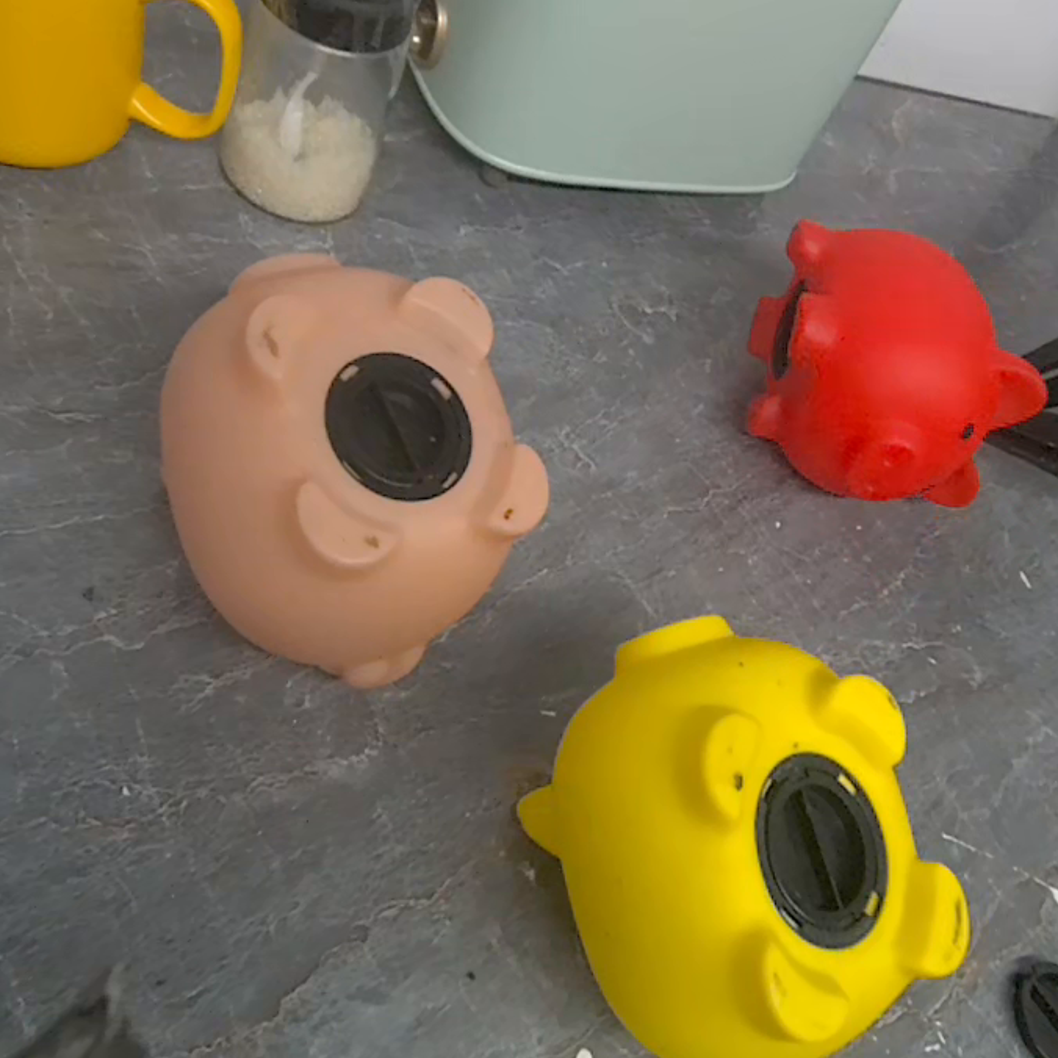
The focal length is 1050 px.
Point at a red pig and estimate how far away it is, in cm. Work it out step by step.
Pixel: (894, 379)
Edge pixels: (801, 473), (959, 264)
Apparent size = √((959 - 801)² + (473 - 264)²) = 262 px
Actual size ≈ 11.1 cm
Distance from the camera = focal length · actual size / apparent size = 1050 · 11.1 / 262 = 44.5 cm
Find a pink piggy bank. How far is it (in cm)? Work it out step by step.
Pixel: (351, 478)
Edge pixels: (207, 596), (484, 308)
Apparent size = √((484 - 207)² + (596 - 308)²) = 400 px
Actual size ≈ 11.1 cm
Distance from the camera = focal length · actual size / apparent size = 1050 · 11.1 / 400 = 29.1 cm
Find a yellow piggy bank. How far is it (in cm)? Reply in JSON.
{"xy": [758, 894], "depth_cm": 26.4}
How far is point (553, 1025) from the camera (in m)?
0.318
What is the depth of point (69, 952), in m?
0.278
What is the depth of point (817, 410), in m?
0.464
